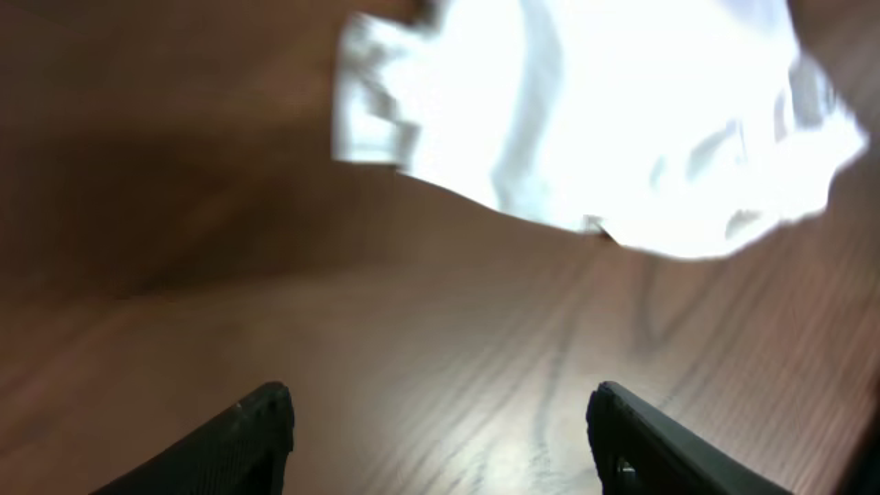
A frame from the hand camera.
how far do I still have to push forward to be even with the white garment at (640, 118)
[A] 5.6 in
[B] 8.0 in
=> [B]
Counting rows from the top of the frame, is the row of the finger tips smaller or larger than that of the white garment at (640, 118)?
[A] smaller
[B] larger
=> [B]
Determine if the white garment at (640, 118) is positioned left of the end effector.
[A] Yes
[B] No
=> [B]
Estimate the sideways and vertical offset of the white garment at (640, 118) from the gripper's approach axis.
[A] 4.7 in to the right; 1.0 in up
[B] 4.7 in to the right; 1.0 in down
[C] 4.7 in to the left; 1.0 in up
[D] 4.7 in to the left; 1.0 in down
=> [A]
